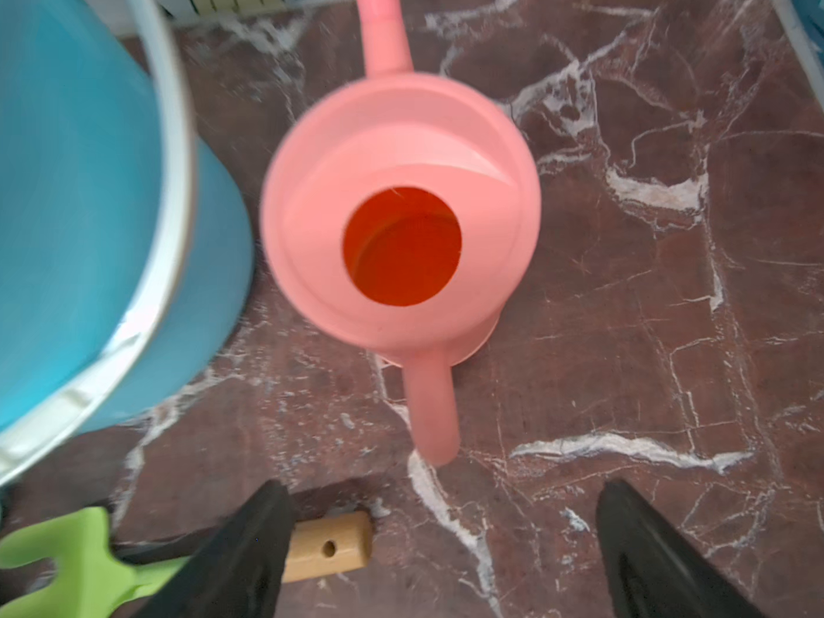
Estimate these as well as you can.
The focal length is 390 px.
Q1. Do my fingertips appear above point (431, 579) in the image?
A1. Yes.

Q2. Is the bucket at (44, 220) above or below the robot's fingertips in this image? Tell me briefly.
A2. In the image, the bucket at (44, 220) is above the robot's fingertips.

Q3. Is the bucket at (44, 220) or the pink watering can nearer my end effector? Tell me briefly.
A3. The pink watering can is closer.

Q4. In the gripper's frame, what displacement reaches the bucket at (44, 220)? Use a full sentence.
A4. It's 115 mm to the left, 50 mm up and 44 mm forward in the gripper's frame.

